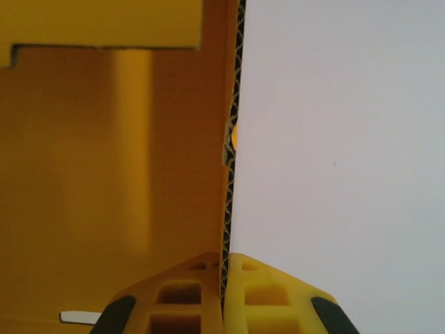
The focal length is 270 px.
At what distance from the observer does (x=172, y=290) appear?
71 mm

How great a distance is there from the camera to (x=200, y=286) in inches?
2.76

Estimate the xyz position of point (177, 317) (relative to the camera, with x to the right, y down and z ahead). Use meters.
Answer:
(-0.010, 0.033, 0.059)

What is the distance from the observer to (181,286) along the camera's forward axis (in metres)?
0.07

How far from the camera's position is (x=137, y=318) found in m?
0.06

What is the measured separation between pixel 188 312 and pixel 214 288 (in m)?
0.01

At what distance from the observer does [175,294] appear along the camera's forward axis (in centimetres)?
7.4

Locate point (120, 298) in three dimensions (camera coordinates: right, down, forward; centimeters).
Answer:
(-2.4, 3.1, 6.3)

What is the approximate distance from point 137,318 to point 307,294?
39mm

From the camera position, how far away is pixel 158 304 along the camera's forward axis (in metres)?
0.06

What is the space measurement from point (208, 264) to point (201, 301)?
0.046 feet

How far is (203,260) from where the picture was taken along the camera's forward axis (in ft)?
0.28

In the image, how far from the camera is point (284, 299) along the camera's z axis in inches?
2.63

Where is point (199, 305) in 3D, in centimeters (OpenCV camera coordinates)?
(-0.6, 3.2, 6.1)

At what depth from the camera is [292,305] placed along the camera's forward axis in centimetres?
6.1
